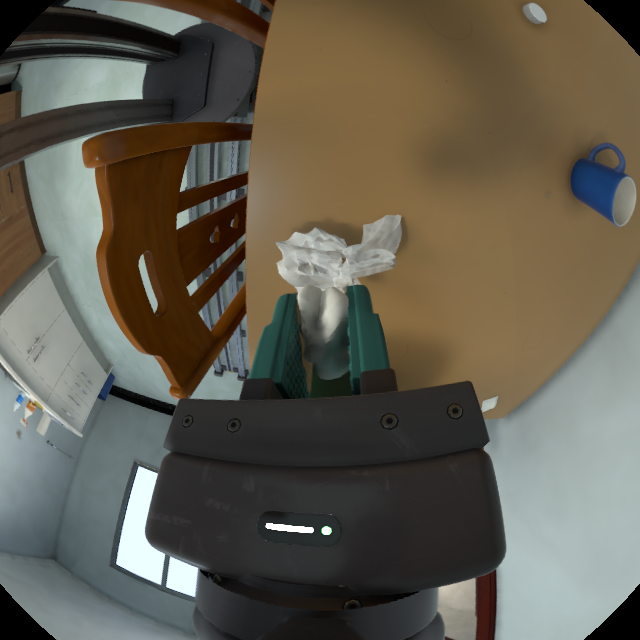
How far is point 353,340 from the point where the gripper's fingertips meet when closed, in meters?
0.042

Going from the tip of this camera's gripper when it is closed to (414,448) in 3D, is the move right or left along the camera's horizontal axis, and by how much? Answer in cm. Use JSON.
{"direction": "right", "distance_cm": 1.8}

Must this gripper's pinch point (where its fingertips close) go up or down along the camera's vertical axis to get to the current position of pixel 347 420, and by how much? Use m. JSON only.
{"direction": "down", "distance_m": 0.027}

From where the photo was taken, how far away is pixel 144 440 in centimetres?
225.0

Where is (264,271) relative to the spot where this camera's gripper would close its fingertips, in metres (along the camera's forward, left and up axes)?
(0.230, 0.087, 0.071)

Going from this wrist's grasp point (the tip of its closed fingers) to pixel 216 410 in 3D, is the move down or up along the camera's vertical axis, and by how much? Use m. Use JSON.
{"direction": "down", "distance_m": 0.029}

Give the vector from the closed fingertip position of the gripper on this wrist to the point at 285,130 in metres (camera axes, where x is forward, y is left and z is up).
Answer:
(0.094, 0.043, 0.215)

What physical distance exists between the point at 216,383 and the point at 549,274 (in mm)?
2295

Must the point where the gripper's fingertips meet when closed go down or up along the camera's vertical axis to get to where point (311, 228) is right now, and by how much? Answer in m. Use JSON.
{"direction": "up", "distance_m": 0.119}

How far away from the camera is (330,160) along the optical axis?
25.0 centimetres

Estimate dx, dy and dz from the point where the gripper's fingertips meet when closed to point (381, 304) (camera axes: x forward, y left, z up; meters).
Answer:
(0.262, -0.095, 0.024)

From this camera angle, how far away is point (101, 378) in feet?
6.078

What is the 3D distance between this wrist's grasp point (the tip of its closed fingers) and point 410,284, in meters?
0.274

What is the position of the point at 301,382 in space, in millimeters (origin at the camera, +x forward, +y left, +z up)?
(107, 8, -27)

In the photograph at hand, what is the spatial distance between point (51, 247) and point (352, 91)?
234.8 centimetres

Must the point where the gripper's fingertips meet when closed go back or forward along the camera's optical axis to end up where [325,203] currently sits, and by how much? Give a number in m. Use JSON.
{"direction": "forward", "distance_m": 0.157}

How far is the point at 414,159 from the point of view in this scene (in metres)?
0.239

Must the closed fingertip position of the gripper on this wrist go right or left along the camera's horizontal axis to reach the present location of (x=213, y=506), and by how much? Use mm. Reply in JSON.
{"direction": "left", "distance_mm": 31}

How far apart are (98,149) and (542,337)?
2.630 ft

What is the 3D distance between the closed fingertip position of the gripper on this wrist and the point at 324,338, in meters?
0.029
